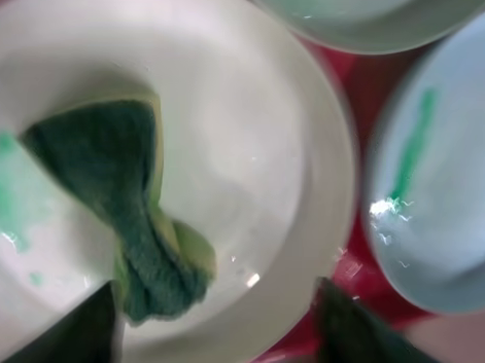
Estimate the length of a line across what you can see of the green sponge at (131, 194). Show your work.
Actual size ~ 8.8 cm
Edge pixels: (78, 107), (196, 302)
Size in pixels = sqrt((196 - 78)**2 + (302 - 107)**2) = 228 px
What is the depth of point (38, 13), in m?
0.116
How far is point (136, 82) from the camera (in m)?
0.140
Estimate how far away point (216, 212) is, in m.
0.166
